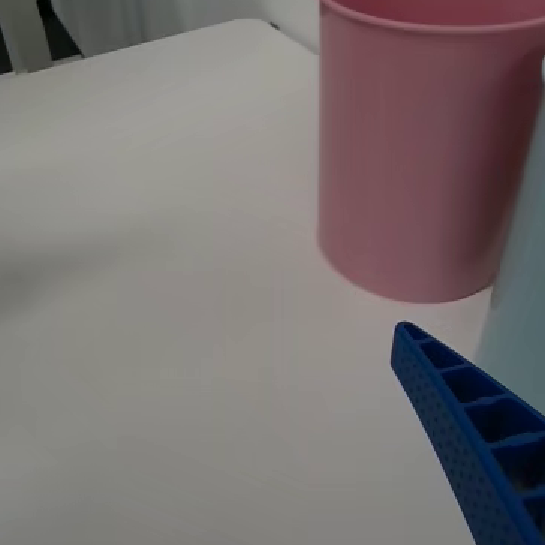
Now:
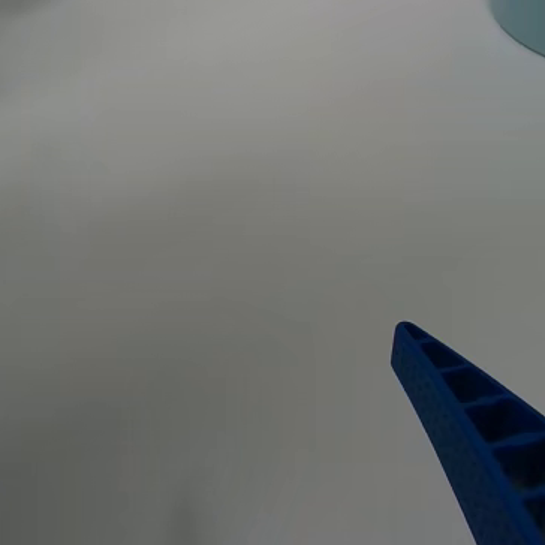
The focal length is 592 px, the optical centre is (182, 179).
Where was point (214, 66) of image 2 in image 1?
[201, 435]
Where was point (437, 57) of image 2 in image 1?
[430, 457]
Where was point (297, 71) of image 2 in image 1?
[287, 457]
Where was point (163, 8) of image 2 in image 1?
[150, 339]
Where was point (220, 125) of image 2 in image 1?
[206, 528]
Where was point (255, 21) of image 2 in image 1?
[243, 374]
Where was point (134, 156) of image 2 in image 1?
out of view
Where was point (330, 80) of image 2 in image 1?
[321, 476]
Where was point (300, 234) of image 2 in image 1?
out of view
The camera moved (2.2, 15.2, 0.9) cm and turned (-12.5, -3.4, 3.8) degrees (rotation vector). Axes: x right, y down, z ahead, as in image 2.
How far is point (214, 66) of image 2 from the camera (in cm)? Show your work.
In image 1: (201, 435)
Lens distortion: small
Corrected for the turn = (201, 435) rotated by (12.5, 3.4, -3.8) degrees = (246, 291)
Shift in y = 291 - 66 = 225 px
Pixels from centre = 291 - 179 = 112 px
Depth = (focal length * move down - pixels from centre * move ahead) / shift = (592 * 15.2 - 112 * 0.9) / 225 = (8998.4 - 100.8) / 225 = 8897.6 / 225 = 39.5 cm
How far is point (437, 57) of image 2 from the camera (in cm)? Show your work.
In image 1: (430, 457)
Lens distortion: small
Corrected for the turn = (430, 457) rotated by (12.5, 3.4, -3.8) degrees = (466, 300)
Shift in y = 300 - 57 = 243 px
Pixels from centre = 300 - 179 = 121 px
Depth = (focal length * move down - pixels from centre * move ahead) / shift = (592 * 15.2 - 121 * 0.9) / 243 = (8998.4 - 108.9) / 243 = 8889.5 / 243 = 36.6 cm
